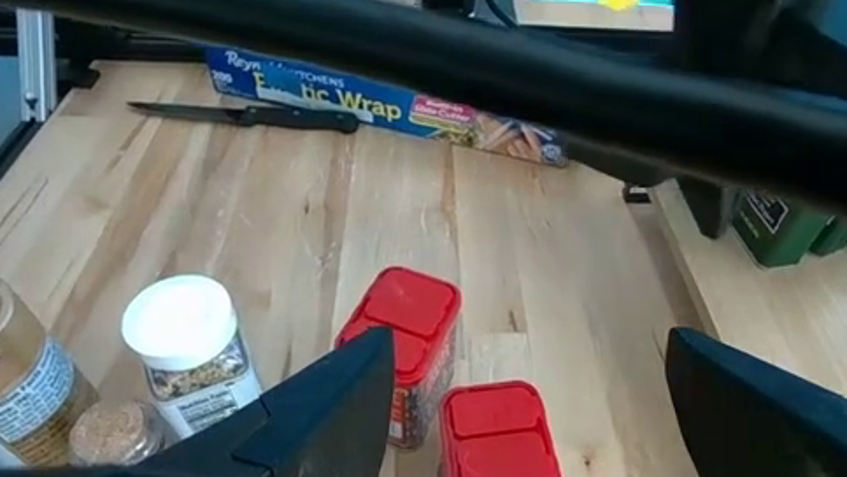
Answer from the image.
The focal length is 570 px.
From the camera's view, which way would the tan-lidded jar at pixel (0, 390) have to be slid to move it away from the gripper, left or right? left
Does moving the white-lidded jar at pixel (179, 328) a short way to the right in the image take it farther from the tan-lidded jar at pixel (0, 390)? yes
With the camera turning rightward, would whatever is at the centre of the current view leave the shot later or earlier than the white-lidded jar at pixel (179, 328)? later
